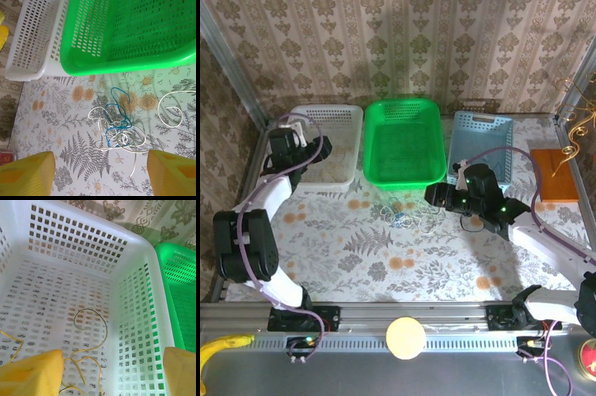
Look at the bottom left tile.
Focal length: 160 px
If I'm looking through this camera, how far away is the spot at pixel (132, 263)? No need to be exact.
30 cm or so.
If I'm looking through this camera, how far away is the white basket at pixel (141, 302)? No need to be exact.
25 cm or so.
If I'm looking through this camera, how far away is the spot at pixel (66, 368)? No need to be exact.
23 cm or so.
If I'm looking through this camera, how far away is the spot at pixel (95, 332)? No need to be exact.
27 cm or so.
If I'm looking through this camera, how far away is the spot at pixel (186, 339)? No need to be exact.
34 cm or so.
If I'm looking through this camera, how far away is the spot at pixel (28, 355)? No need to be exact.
22 cm or so.
